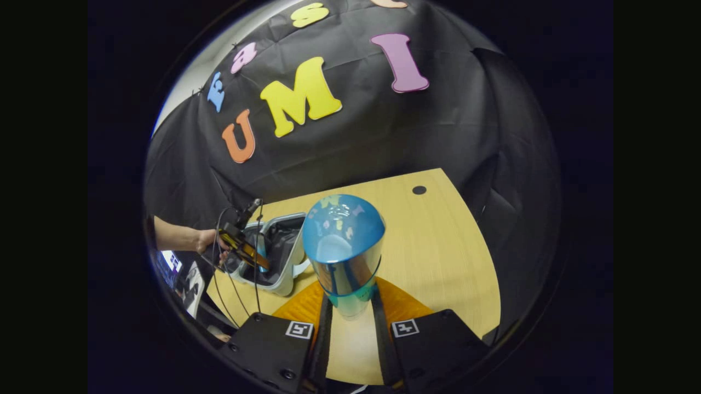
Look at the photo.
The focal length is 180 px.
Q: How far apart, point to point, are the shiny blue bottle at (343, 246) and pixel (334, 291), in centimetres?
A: 4.0 cm
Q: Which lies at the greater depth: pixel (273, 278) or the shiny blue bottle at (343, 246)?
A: Pixel (273, 278)
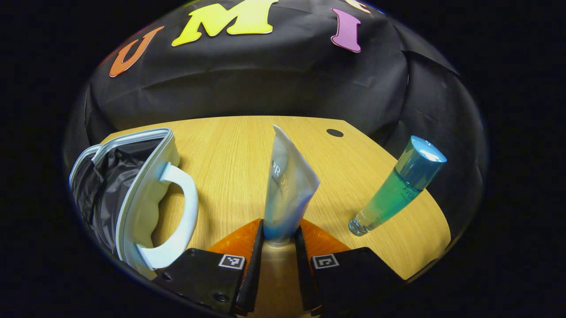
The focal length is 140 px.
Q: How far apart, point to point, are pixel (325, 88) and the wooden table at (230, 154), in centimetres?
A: 40.9 cm
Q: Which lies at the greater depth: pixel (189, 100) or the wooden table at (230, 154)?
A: Pixel (189, 100)
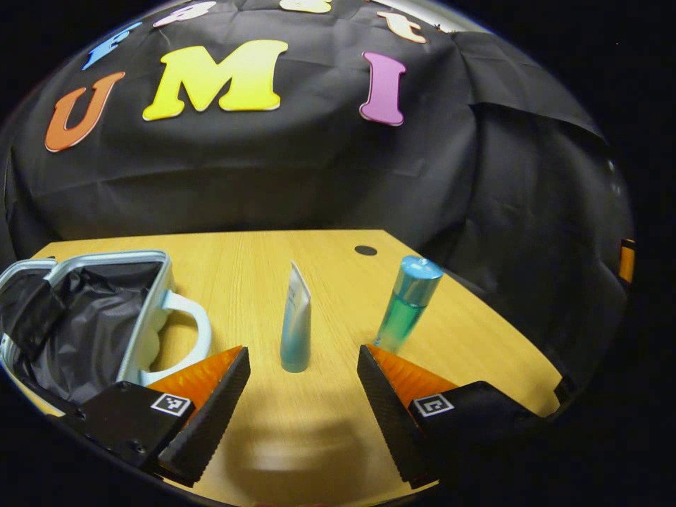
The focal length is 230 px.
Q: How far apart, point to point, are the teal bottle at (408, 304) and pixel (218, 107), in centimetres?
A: 56.6 cm
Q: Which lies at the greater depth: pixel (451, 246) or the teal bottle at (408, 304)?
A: Pixel (451, 246)
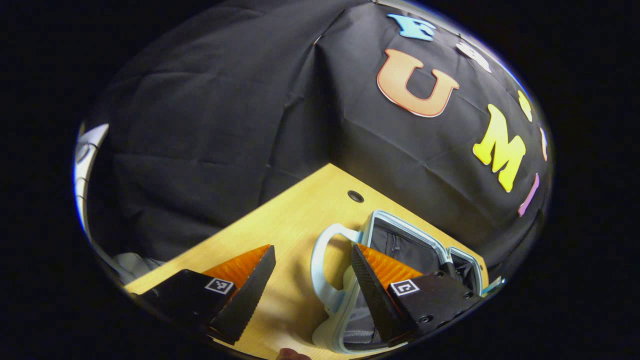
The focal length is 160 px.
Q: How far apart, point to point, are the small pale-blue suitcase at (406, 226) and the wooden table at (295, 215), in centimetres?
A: 21.0 cm
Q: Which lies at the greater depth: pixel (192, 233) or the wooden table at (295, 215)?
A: Pixel (192, 233)
